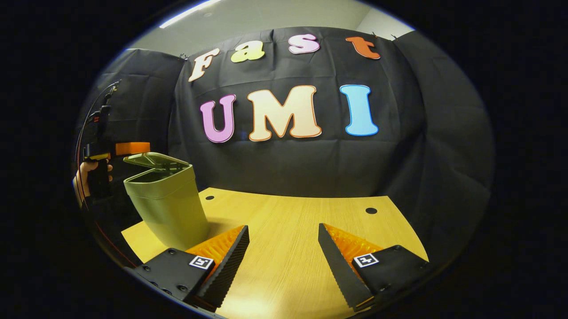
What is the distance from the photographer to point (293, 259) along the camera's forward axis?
0.32 meters

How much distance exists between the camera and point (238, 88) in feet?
2.20

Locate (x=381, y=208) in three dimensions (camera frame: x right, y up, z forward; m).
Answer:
(0.454, -0.240, 0.508)

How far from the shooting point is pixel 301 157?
2.250ft

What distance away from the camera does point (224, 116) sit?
717 millimetres

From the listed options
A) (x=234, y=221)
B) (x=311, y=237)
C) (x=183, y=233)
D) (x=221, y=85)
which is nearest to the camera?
(x=183, y=233)

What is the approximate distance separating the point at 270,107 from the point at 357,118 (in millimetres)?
436

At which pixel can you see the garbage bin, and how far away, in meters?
(171, 208), 0.250 meters

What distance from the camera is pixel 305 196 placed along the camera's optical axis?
2.392 ft

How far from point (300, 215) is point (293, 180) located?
0.762 feet

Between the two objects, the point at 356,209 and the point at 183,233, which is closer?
the point at 183,233

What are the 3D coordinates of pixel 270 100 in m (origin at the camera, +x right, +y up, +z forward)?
(-0.068, 0.366, 0.659)

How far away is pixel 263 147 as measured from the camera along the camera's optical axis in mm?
719

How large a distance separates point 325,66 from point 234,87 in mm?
522

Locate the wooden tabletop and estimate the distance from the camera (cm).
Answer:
(293,230), 45.6 cm

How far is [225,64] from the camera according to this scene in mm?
636

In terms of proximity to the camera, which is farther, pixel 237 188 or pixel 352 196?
pixel 237 188

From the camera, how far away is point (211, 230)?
42.9cm

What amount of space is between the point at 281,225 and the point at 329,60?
94.2 cm
